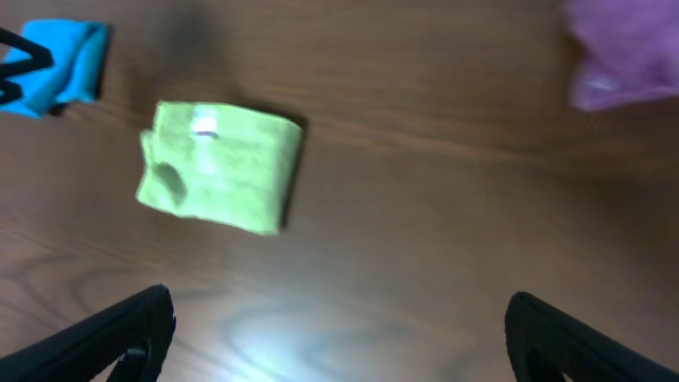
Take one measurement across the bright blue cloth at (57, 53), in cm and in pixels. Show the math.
Physical size ≈ 13.8 cm
Opposite edges: (45, 112), (65, 20)
Apparent size = √((65 - 45)² + (112 - 20)²) = 94 px
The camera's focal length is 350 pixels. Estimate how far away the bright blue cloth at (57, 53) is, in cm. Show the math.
Depth = focal length × physical size / apparent size = 350 × 13.8 / 94 = 51.4 cm
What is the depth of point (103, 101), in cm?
48.4
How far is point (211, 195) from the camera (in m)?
0.371
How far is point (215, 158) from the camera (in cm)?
37.7
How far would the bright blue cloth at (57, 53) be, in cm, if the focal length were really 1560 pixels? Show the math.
Depth = focal length × physical size / apparent size = 1560 × 13.8 / 94 = 229.0 cm
